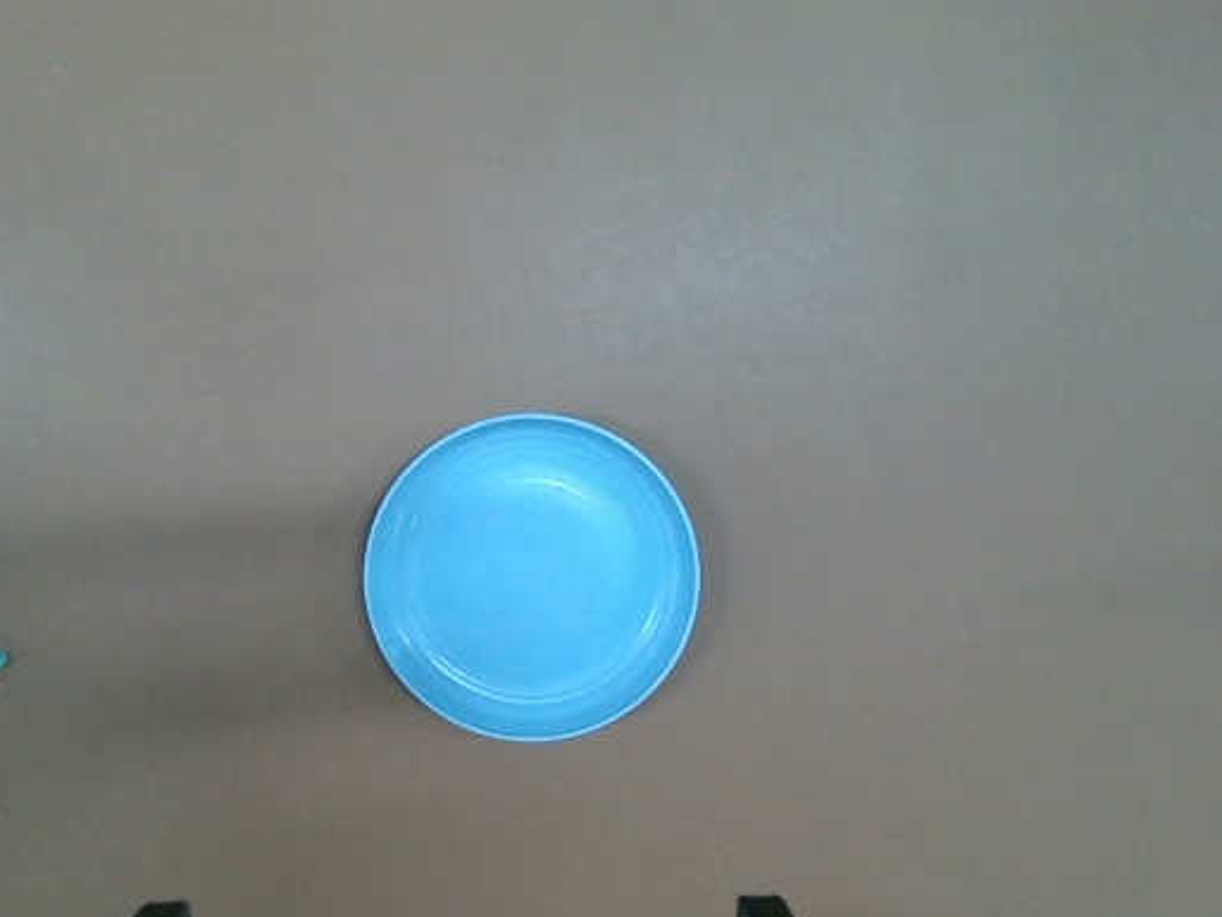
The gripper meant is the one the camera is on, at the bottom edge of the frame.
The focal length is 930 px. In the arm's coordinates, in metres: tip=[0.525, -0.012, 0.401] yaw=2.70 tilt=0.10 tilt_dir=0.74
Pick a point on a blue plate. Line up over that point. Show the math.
Blue plate: pixel (532, 553)
Going straight down, the gripper lands at: (529, 538)
Error right in the image ≈ 0.001 m
Error up in the image ≈ -0.009 m
Image right, in the arm's axes = (cos(yaw), sin(yaw)) = (cos(2.70), sin(2.70)) = (-0.904, 0.427)
Image up, in the arm's axes = (-sin(yaw), cos(yaw)) = (-0.427, -0.904)
Move = error right * image right + error up * image up = 0.001 * (-0.904, 0.427) + (-0.009) * (-0.427, -0.904) = (0.003, 0.009) m
New position = tip + move = (0.525, -0.012) + (0.003, 0.009) = (0.528, -0.003) m
Distance to move = sqrt(0.003^2 + 0.009^2) = 0.009 m
Lined up to begin with (within 0.02 m)? 0.009 < 0.02, so yes
